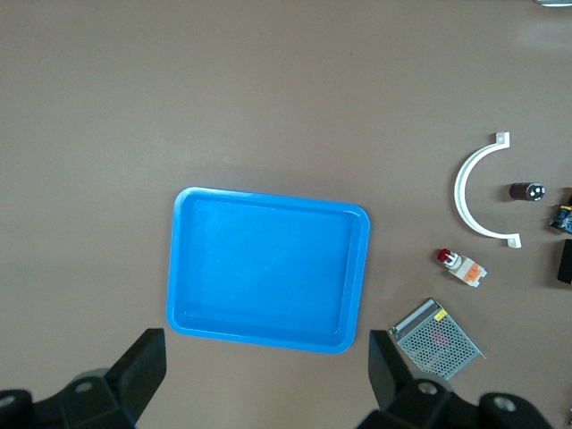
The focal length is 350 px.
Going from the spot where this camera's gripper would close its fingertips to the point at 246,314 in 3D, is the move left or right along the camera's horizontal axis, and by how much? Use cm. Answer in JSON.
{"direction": "left", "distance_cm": 6.7}

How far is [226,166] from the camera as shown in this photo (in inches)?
23.93

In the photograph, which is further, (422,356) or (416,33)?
(422,356)

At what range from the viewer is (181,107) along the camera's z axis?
600 millimetres

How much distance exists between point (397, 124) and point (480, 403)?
0.556 m

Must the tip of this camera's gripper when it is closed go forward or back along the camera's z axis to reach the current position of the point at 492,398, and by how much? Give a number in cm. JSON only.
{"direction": "back", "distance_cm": 6.5}

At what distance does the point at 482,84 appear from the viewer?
0.583 m

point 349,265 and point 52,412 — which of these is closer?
point 52,412

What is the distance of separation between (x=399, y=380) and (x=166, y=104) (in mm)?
601

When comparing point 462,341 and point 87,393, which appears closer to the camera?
point 87,393

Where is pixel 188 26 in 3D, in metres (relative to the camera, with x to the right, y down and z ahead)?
(-0.172, -0.328, 0.586)

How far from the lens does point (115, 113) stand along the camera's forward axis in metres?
0.603

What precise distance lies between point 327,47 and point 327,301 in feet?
1.448

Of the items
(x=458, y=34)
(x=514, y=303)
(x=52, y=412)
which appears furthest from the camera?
(x=514, y=303)

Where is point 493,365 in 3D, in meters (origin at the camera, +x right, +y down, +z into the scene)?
(0.377, 0.272, 0.631)

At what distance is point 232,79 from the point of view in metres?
0.593

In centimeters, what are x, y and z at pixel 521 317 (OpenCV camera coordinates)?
(42.1, 18.0, 62.1)

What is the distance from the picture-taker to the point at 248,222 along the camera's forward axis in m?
0.615

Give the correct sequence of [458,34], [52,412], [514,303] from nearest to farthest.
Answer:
[52,412]
[458,34]
[514,303]

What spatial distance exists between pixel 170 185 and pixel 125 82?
0.633ft

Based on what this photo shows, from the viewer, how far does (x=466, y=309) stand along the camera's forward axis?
62.2 centimetres

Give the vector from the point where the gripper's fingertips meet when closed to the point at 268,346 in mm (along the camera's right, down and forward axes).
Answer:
(-27, 174, 474)

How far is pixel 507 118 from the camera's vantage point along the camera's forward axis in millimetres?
588

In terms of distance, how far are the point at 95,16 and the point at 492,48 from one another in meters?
0.677

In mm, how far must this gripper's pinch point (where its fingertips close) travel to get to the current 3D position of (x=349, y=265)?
462

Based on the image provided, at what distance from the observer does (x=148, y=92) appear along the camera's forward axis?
59.9cm

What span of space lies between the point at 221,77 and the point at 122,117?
0.614 feet
